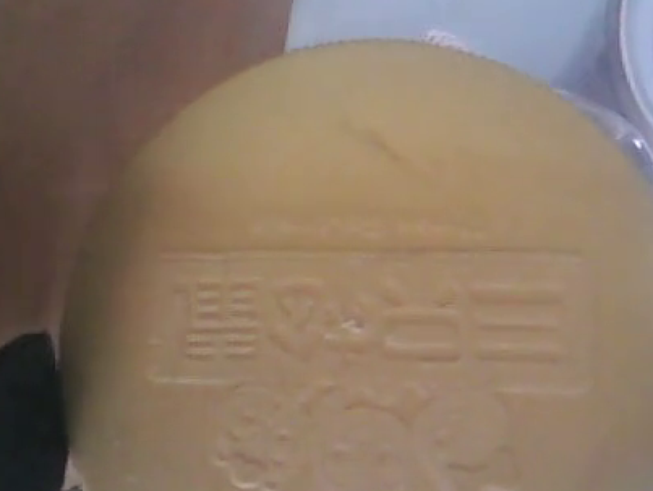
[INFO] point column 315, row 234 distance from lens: 10.2 cm
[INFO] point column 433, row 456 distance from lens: 9.9 cm
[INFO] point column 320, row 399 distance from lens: 10.1 cm
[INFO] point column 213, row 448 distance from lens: 10.3 cm
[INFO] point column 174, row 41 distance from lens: 18.0 cm
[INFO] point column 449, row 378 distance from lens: 9.9 cm
